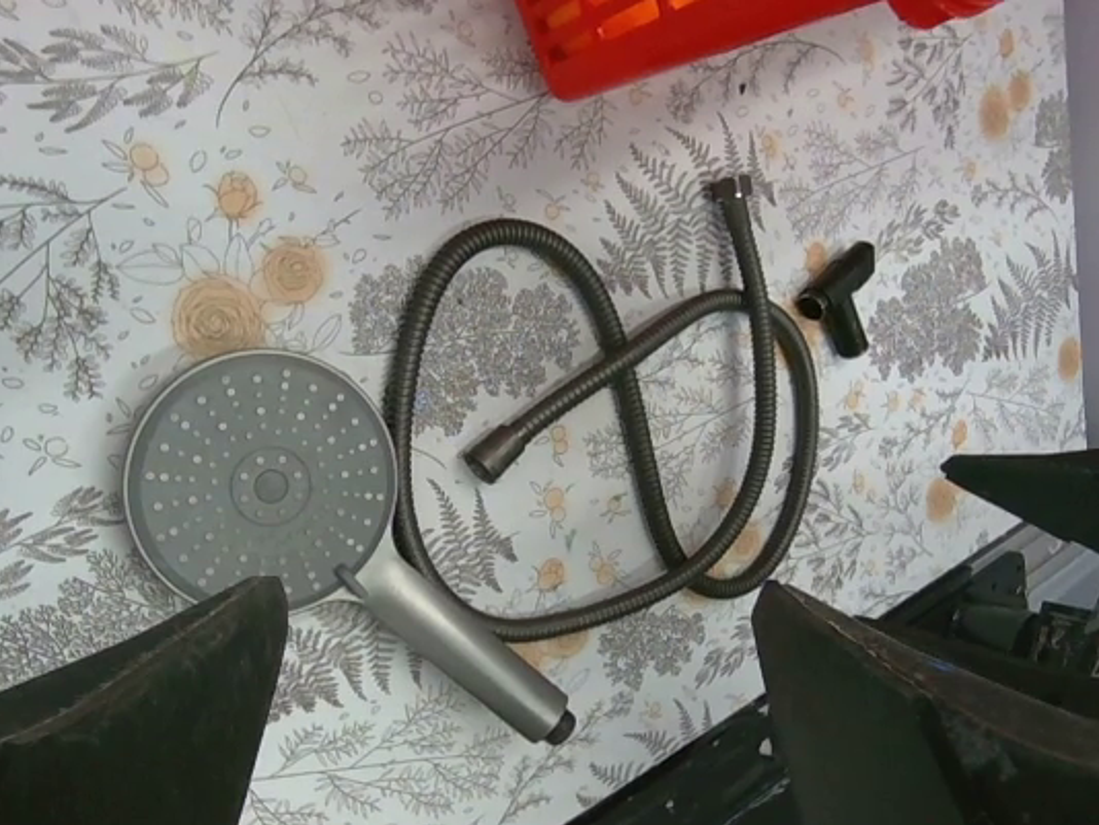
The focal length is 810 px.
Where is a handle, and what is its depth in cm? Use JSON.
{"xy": [408, 605], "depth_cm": 38.5}
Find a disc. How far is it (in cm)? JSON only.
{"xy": [262, 468], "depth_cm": 34.8}
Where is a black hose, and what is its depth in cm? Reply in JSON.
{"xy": [614, 371], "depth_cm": 43.9}
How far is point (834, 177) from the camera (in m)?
0.543
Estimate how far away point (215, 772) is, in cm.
11.9
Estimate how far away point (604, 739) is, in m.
0.499
